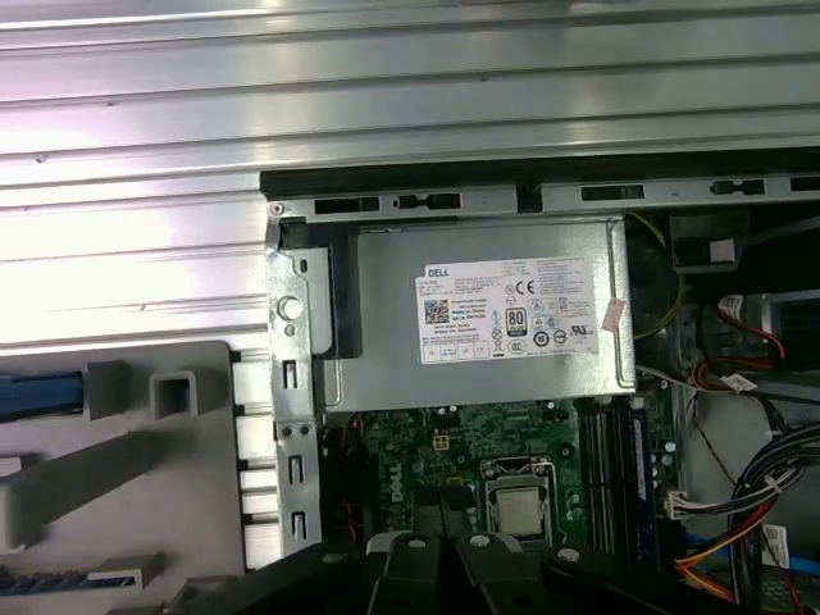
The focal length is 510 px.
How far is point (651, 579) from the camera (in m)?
0.104
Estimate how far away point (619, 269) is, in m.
0.222
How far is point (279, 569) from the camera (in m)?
0.102
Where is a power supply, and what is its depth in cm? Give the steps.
Pixel: (474, 315)
Endpoints: (331, 316), (628, 297)
Size in the image = √((628 - 331)² + (316 - 297)²) = 298 px
Actual size ≈ 12.9 cm
Depth = focal length × actual size / size in the image = 510 × 12.9 / 298 = 22.1 cm
